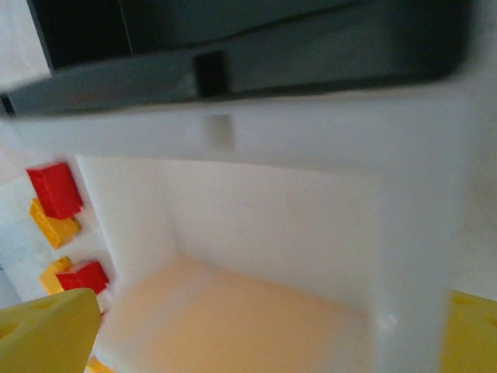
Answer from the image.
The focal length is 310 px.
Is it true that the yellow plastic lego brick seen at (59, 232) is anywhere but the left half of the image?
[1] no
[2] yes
1
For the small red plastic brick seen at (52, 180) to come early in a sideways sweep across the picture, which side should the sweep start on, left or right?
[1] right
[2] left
2
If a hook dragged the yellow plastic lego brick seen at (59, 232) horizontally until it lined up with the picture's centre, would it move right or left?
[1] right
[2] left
1
